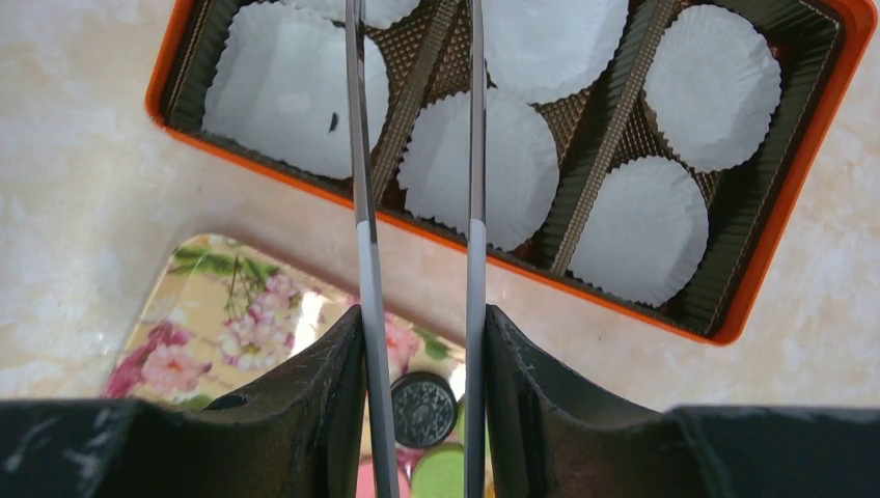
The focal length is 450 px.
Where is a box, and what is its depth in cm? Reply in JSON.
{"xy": [764, 228], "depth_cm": 25.1}
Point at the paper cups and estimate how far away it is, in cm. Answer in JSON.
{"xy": [517, 168], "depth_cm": 26.8}
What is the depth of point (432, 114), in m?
0.252
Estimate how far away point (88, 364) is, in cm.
25.8
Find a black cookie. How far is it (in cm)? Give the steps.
Location: (422, 407)
Endpoints: (424, 371), (424, 448)
Size in pixels = 448 - 371 = 77 px
True size ~ 4.7 cm
Distance = focal length * true size / size in pixels = 450 * 4.7 / 77 = 27.5 cm
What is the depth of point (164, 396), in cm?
26.2
